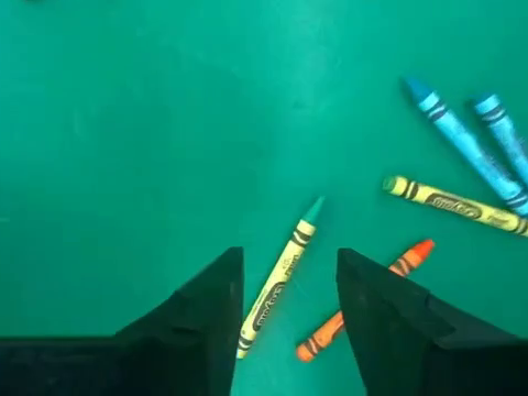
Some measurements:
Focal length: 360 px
how far do my fingers have to go to hit the yellow-green crayon at 278,288, each way
Answer in centimeters. Return JSON. Positive means right and down and forward.
Answer:
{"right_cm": -0.1, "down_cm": 4.4, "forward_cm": 5.3}
State the lateral offset of the orange crayon at 325,333 with respect to the gripper tips. Answer in centimeters. Return JSON. Positive means right.
Answer:
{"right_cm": 2.3}
Would the orange crayon at 325,333 remain out ahead of the end effector after it moves 2.2 cm forward? Return JSON.
Answer:
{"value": true}
Relative to the claw's center line in the wrist camera, how far up or down is the orange crayon at 325,333, in centimeters? Return JSON. Count down as positive.
Answer:
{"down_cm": 6.9}
